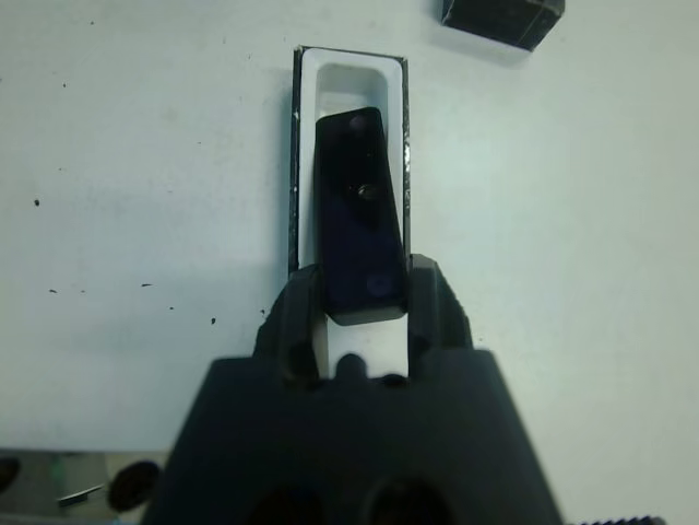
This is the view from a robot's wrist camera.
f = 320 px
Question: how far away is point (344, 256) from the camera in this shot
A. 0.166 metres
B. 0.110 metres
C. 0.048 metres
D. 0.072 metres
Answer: B

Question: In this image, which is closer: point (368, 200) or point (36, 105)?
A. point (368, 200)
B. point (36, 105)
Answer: A

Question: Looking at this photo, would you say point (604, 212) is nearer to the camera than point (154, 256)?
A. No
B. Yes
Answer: A

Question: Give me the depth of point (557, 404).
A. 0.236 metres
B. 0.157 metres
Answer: B

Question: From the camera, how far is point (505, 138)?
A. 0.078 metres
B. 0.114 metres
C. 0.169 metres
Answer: C

